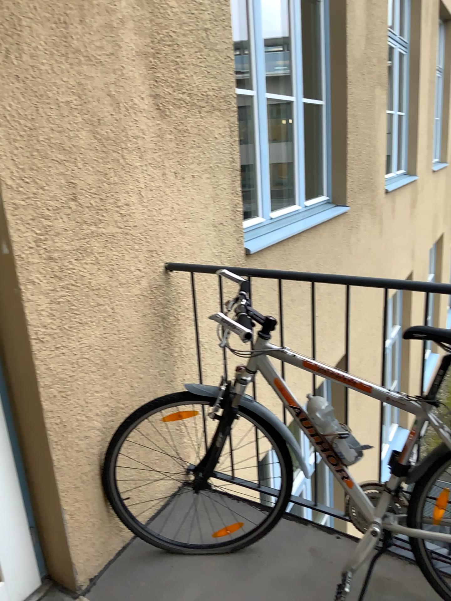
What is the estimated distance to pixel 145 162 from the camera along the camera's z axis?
1.90 metres

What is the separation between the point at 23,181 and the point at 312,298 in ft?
5.21

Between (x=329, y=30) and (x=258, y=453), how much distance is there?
10.5 ft

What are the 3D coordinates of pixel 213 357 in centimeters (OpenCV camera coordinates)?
(-5, 31, 242)

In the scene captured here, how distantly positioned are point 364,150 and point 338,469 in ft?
11.9

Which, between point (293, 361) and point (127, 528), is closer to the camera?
point (293, 361)

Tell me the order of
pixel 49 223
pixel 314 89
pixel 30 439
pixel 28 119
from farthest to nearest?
pixel 314 89 > pixel 30 439 > pixel 49 223 > pixel 28 119

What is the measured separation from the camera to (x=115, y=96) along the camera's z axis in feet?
5.66

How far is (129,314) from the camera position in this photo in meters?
1.90

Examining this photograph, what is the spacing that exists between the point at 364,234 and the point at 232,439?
8.98 feet

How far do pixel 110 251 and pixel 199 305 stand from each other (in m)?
0.73

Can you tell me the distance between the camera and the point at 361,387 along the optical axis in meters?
1.44

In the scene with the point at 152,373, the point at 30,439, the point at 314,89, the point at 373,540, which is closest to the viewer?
the point at 30,439

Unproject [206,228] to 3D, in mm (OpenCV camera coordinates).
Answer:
(-83, -308, 2326)

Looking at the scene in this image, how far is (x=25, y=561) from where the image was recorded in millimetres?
1742

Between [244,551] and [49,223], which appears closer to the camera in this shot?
[49,223]

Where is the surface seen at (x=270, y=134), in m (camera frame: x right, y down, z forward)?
(0.30, -1.05, 3.27)

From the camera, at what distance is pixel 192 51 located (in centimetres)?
211

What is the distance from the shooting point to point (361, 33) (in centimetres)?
427

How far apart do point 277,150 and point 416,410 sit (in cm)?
226

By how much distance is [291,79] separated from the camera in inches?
134

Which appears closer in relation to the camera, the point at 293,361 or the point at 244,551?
the point at 293,361

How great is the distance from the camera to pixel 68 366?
164 cm
